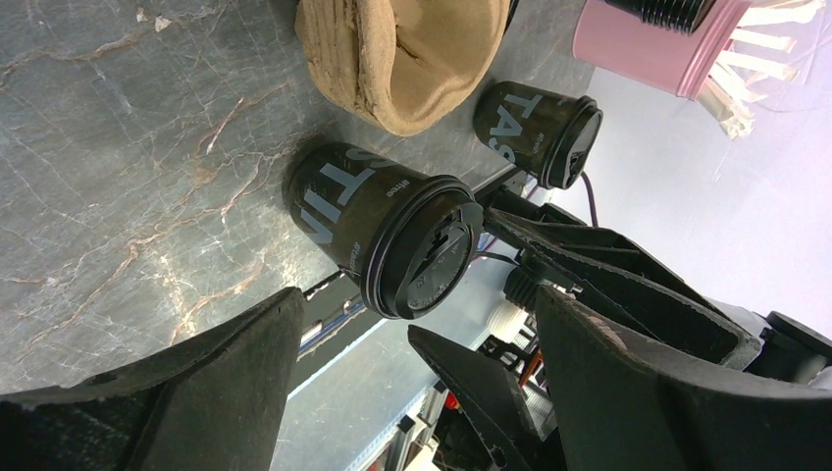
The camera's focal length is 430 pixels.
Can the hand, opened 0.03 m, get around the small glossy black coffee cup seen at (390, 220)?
no
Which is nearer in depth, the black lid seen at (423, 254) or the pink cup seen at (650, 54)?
the black lid
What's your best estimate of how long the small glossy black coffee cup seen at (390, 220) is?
roughly 0.117 m
